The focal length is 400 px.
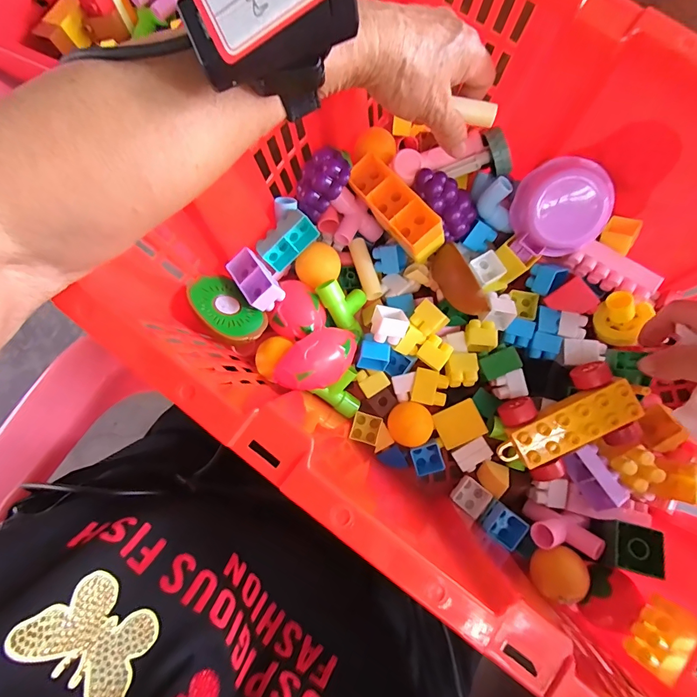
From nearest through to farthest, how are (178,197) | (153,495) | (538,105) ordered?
1. (178,197)
2. (153,495)
3. (538,105)

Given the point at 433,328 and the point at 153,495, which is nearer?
the point at 153,495

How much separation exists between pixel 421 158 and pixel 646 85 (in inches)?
5.95

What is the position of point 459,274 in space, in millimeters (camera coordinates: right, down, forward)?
(89, -59, 316)

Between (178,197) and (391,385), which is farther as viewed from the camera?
(391,385)

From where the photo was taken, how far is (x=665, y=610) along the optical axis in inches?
10.41

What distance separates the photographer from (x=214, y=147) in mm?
195

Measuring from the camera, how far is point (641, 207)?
323 millimetres

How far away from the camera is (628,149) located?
29.6cm

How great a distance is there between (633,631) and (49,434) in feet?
1.491

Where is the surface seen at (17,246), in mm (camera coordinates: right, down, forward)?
(-142, -44, 171)

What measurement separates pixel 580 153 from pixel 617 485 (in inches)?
10.32

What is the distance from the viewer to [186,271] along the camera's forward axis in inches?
11.73

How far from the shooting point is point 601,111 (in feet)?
0.933

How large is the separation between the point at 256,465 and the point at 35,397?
0.805 ft

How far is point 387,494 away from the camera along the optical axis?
13.00 inches

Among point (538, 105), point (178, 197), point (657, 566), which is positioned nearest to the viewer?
point (178, 197)

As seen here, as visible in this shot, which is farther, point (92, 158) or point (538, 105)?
point (538, 105)

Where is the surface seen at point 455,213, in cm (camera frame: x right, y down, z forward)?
(8.8, -11.1, 32.6)

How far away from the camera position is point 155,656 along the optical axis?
0.577ft

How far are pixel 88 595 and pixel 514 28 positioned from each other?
41.9cm

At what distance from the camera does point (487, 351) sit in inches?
13.09

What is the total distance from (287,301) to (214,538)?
17.4cm
